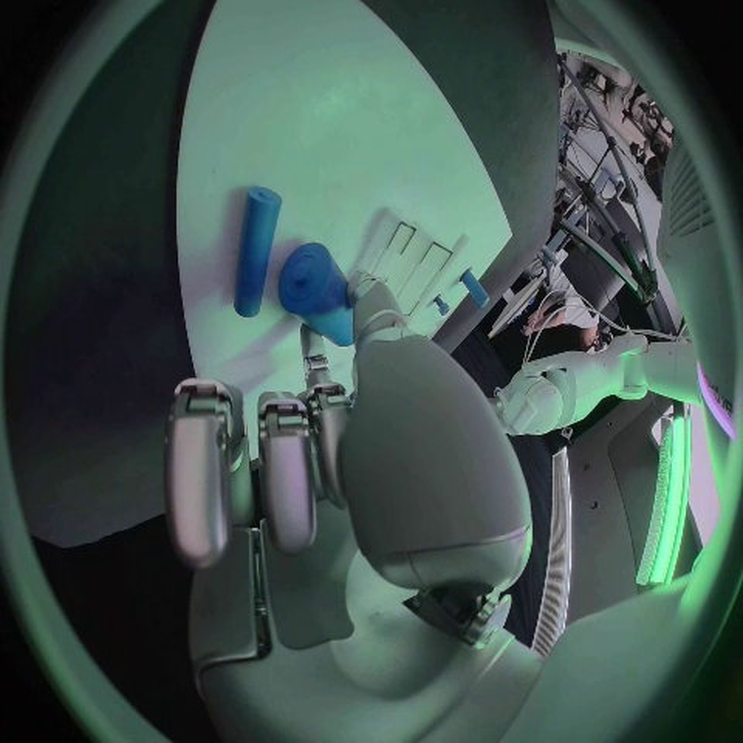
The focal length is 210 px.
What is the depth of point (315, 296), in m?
0.105
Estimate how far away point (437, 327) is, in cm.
36.0
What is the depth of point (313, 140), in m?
0.066
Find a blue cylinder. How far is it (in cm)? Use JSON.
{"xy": [254, 248], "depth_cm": 7.4}
